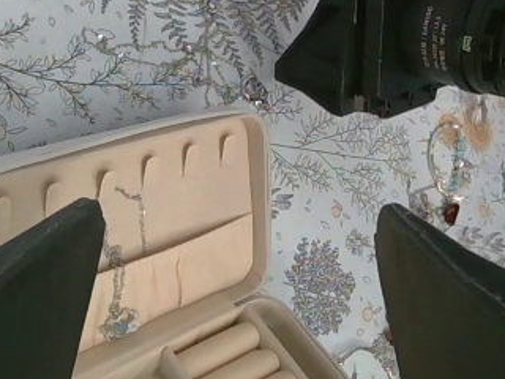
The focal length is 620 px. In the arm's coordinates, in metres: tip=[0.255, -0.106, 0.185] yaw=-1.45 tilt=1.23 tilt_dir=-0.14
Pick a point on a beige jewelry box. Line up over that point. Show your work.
Beige jewelry box: at (177, 185)
Spot straight below the gripper: (15, 259)
Offset right in the image ≈ 0.064 m
Offset up in the image ≈ 0.038 m
Image right, in the arm's axes = (cos(yaw), sin(yaw)) = (cos(-1.45), sin(-1.45)) = (0.121, -0.993)
Image up, in the arm's axes = (-sin(yaw), cos(yaw)) = (0.993, 0.121)
Move = offset right × image right + offset up × image up = 0.064 × (0.121, -0.993) + 0.038 × (0.993, 0.121) = (0.045, -0.059) m
Goal = tip + move = (0.255, -0.106) + (0.045, -0.059) = (0.300, -0.165) m
Distance to move = √(0.045² + (-0.059)²) = 0.074 m
Already lined up (within 0.02 m)? 0.074 ≥ 0.02, so no
